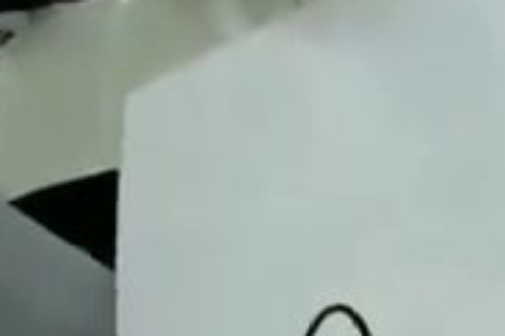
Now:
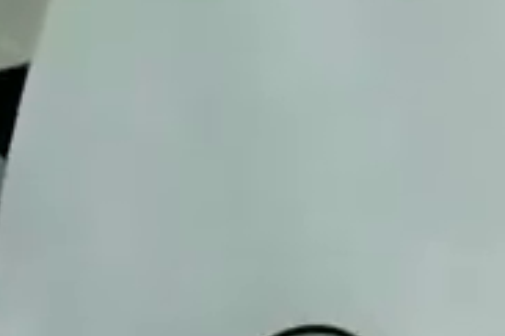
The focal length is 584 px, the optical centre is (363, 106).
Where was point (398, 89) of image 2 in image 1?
[453, 188]
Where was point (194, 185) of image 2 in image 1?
[293, 279]
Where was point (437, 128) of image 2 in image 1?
[488, 217]
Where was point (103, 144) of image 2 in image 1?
[204, 251]
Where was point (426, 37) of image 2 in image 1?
[471, 142]
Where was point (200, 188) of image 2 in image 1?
[299, 281]
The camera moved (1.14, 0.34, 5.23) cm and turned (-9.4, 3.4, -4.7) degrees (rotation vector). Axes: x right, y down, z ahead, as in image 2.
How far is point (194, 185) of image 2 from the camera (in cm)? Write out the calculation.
Match in image 1: (293, 279)
Lens distortion: too large to triangulate
Depth ≈ 21.0 cm
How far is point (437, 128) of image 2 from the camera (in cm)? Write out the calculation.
Match in image 1: (488, 217)
Lens distortion: small
Without the rotation = (488, 217) rotated by (9.4, -3.4, 4.7) degrees = (445, 127)
Parallax in x = 445 − 437 = 8 px, too small to triangulate
Depth ≈ 20.5 cm
